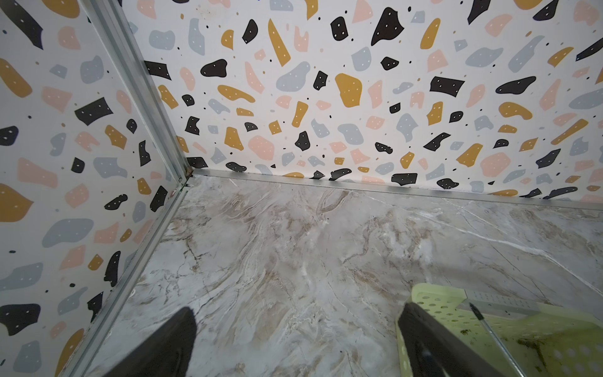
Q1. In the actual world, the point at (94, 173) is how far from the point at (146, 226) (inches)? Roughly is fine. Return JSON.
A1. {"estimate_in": 6}

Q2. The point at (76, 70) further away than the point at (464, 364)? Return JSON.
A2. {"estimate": true}

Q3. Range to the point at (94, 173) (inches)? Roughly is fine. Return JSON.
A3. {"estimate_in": 13}

